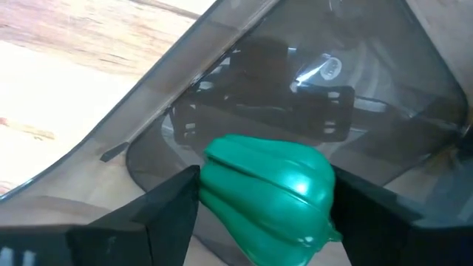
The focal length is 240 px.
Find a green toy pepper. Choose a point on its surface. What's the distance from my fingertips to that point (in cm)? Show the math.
Where the fingertips would meet: at (264, 174), depth ≈ 10.9 cm
Green toy pepper: at (268, 177), depth ≈ 8.3 cm
Ahead = object depth − fingertip depth = 8.3 − 10.9 = -2.6 cm
Right of the fingertips ≈ -0.1 cm
Down from the fingertips ≈ -0.3 cm
Straight-line distance = √(ahead² + right² + down²) = √((-2.6)² + (-0.1)² + (-0.3)²) = 2.6 cm
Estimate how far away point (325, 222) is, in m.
0.082
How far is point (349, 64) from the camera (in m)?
0.126
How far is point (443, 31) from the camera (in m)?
0.120
